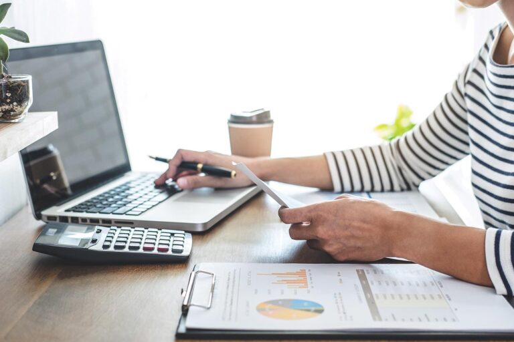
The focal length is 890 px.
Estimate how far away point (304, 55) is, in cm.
189.6
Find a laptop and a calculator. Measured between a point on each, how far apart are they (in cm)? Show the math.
Laptop: pixel (100, 153), depth ~ 141.6 cm
Calculator: pixel (114, 244), depth ~ 111.4 cm
Difference across the image ~ 13.9 cm
Depth difference = 141.6 - 111.4 = 30.2 cm
Distance = sqrt(difference across the image**2 + depth difference**2) = sqrt(13.9**2 + 30.2**2) = 33.2 cm
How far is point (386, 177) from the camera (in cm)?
143.8
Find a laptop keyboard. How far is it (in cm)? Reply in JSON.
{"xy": [128, 198], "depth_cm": 131.9}
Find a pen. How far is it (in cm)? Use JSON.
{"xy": [201, 167], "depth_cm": 138.5}
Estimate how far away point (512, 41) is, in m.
1.35
